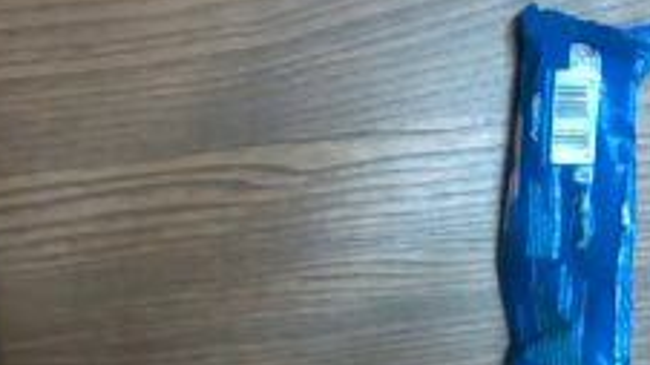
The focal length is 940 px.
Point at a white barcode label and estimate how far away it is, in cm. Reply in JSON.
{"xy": [573, 81], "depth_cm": 37.0}
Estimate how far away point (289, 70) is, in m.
0.391
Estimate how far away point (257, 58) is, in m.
0.390
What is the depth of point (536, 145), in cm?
37.1
